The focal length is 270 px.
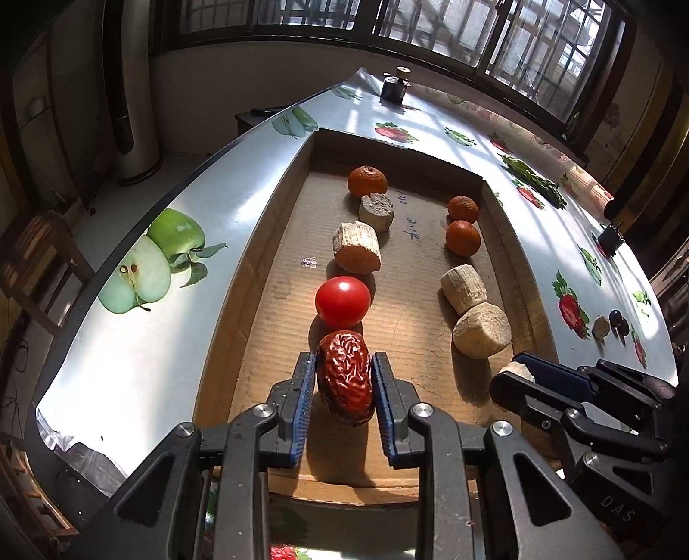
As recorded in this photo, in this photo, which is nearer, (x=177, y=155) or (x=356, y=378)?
(x=356, y=378)

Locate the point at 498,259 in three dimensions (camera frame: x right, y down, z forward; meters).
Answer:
(0.147, -0.029, 0.220)

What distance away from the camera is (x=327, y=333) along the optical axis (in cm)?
15.5

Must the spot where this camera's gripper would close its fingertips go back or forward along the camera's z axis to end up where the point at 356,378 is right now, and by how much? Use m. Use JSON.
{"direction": "back", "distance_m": 0.027}

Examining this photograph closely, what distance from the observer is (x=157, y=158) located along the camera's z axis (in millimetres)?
1325

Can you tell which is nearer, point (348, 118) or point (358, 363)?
point (358, 363)

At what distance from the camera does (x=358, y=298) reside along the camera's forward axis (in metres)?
0.144

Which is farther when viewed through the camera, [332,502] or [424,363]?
[424,363]

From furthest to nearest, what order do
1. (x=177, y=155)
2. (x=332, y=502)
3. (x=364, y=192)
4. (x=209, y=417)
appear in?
1. (x=177, y=155)
2. (x=364, y=192)
3. (x=209, y=417)
4. (x=332, y=502)

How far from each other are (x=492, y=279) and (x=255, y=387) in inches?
8.28

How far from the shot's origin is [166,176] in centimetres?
131.0

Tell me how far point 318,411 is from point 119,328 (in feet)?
0.426

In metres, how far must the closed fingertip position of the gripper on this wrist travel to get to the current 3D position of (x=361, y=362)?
0.022

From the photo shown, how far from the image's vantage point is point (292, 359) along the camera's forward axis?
5.59 inches

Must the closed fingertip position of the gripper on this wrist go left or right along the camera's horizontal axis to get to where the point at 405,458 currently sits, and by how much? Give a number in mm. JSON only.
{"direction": "right", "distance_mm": 18}

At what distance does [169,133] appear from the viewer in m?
1.298

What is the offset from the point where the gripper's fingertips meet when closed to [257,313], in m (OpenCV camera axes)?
(-0.052, -0.021, 0.024)

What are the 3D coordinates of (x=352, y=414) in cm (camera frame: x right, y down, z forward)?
(0.4, 5.0, 9.8)

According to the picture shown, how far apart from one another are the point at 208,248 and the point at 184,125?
1.776m

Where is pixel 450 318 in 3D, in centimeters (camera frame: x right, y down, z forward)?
(7.6, 2.0, 17.7)

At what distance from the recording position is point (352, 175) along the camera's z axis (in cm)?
21.7

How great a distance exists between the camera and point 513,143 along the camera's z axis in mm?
519

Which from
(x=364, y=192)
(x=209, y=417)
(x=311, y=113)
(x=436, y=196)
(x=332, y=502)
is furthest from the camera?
(x=311, y=113)

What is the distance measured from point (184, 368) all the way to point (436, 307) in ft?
0.545

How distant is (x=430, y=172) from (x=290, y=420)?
279mm

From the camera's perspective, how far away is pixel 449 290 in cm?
17.5

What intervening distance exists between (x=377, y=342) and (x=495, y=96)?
53.57 inches
